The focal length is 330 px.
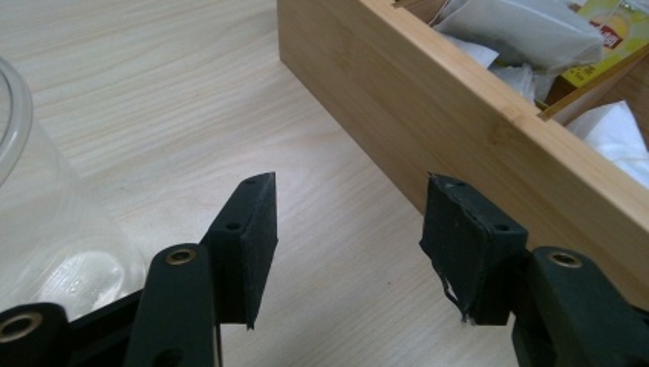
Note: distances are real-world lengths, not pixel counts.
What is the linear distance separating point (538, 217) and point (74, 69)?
26.6 centimetres

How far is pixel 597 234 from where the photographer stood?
96 millimetres

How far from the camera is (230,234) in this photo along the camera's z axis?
0.07 metres

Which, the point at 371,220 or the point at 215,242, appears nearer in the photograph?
the point at 215,242

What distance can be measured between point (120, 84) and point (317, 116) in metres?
0.12

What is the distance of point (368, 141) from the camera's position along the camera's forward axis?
7.01 inches

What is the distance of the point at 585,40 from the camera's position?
0.12 meters

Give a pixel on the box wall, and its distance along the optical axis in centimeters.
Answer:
[429, 115], 13.1 centimeters

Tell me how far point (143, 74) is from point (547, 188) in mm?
226

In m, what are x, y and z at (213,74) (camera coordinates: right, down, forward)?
(-0.072, -0.071, 0.214)

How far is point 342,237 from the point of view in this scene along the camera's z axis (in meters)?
0.16

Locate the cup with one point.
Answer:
(37, 230)

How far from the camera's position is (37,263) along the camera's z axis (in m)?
0.13

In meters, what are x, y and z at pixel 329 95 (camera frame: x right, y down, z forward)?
(0.003, -0.051, 0.191)

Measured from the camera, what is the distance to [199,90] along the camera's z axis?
0.21m

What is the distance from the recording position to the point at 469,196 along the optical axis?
0.282ft

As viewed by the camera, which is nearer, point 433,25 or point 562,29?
point 562,29

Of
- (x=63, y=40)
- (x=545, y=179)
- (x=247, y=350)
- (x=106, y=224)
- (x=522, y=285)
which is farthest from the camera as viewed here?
(x=63, y=40)

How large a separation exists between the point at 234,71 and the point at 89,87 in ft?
0.29
